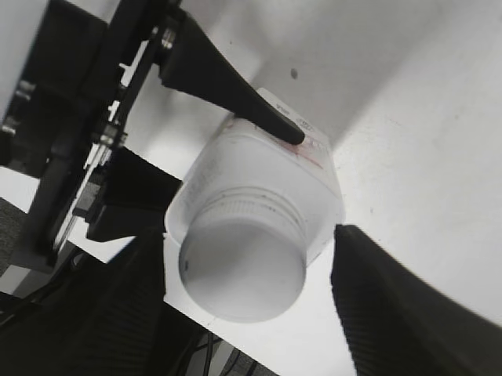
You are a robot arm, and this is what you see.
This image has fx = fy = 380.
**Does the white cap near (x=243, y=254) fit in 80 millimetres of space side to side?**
Yep.

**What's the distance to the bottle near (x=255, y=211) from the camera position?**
Around 112 millimetres.

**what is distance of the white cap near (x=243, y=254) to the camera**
Around 110 millimetres.

